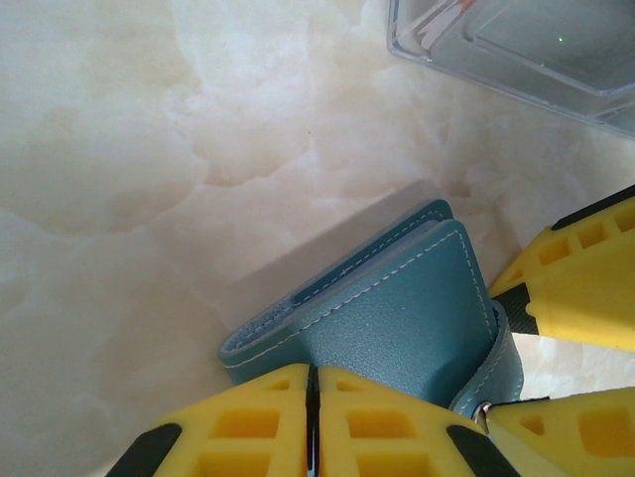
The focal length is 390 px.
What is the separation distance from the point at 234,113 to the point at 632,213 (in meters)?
0.12

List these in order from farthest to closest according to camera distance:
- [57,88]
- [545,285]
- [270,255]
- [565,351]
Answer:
[565,351]
[545,285]
[270,255]
[57,88]

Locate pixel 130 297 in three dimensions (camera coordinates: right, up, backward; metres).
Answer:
(-0.040, -0.012, -0.086)

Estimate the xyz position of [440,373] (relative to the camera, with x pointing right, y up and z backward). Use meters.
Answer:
(0.036, -0.037, -0.109)

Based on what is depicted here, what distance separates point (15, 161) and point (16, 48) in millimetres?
21

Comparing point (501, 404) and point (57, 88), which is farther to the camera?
point (501, 404)

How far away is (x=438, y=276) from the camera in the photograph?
4.20 inches

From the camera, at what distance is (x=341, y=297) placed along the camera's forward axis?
0.312 feet

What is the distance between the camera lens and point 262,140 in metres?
0.10

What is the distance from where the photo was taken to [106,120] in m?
0.08

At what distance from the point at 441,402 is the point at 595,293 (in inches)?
2.37

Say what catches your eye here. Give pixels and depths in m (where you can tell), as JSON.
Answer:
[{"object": "clear plastic tray", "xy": [515, 55]}, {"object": "card holder", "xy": [397, 307], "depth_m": 0.102}]

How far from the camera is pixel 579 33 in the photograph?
111 mm

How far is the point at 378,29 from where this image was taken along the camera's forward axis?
0.360 feet

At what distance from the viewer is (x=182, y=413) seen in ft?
0.22

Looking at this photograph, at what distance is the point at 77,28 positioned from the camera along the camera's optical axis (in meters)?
0.08

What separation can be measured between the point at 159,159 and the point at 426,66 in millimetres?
84

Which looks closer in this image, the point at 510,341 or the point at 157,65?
the point at 157,65
